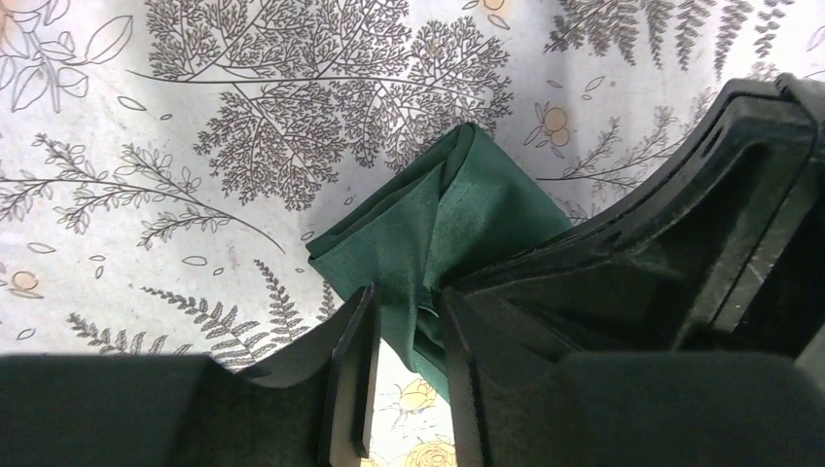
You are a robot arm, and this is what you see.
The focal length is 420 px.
Q1. Is the green cloth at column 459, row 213 inside 20 mm of the manipulator's finger tips? Yes or no?
A1. no

